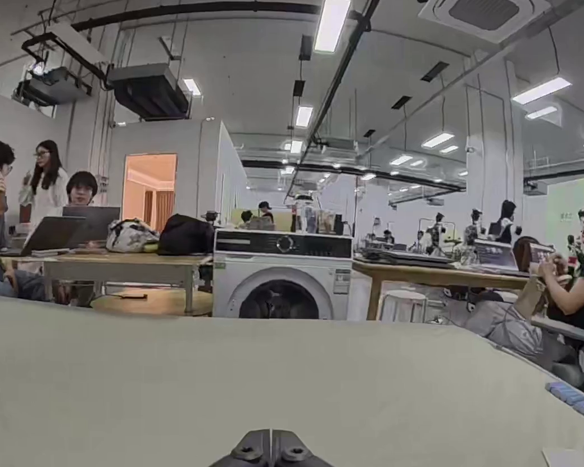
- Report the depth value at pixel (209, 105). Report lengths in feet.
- The depth is 26.8 ft.
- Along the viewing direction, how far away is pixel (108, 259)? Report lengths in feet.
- Close to 3.7 ft.
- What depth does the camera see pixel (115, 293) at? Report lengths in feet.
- 6.0 ft from the camera.
